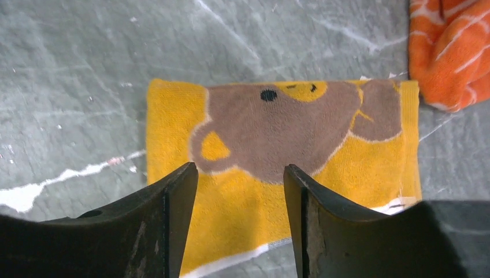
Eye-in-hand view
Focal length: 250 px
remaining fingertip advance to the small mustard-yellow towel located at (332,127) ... 5.8 centimeters.
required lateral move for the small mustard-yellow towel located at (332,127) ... Right.
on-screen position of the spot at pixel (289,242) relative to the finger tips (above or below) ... Below.
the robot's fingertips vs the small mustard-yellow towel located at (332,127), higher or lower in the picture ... Lower.
